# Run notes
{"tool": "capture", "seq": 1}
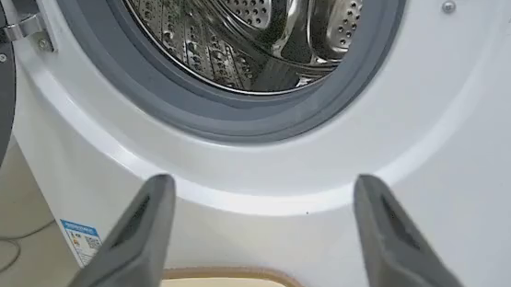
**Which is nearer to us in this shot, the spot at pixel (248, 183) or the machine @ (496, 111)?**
machine @ (496, 111)

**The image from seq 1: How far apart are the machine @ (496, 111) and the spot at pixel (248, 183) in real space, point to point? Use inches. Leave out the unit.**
10.0

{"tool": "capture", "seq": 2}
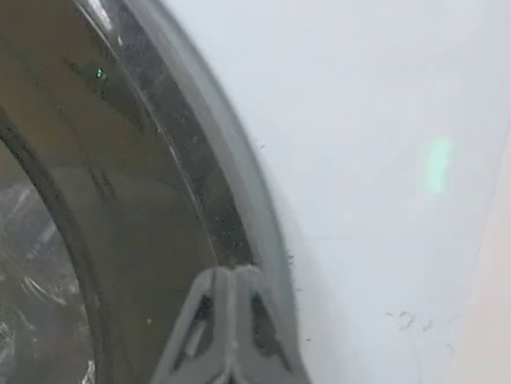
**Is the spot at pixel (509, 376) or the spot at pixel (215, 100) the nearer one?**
spot at pixel (215, 100)

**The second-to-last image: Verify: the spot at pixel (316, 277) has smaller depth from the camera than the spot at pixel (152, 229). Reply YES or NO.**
NO

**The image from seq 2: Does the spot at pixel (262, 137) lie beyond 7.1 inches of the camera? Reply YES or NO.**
YES

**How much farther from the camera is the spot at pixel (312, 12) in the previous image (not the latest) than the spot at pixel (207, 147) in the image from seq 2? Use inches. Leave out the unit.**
21.7

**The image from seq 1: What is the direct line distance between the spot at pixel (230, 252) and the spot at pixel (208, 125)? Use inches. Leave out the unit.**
6.7

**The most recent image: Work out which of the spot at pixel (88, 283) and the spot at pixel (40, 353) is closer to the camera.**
spot at pixel (88, 283)

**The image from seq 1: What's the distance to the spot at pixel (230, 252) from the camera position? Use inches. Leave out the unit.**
21.4

